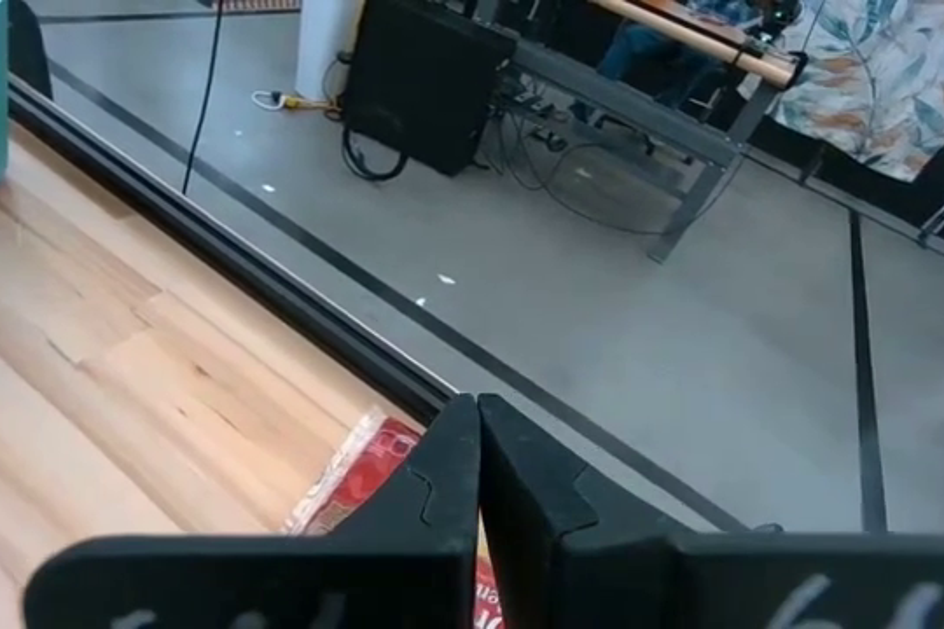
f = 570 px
Operator: In the wrist camera image, what side-to-side and up-down translation aligns the tool tip with the popcorn bag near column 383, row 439? No need to be exact.
Robot: That's 4 centimeters left and 12 centimeters down.
Operator: Estimate how much forward motion is left before the fingertips draw even with the popcorn bag. No need to be exact.
Robot: Estimated 18 centimeters.
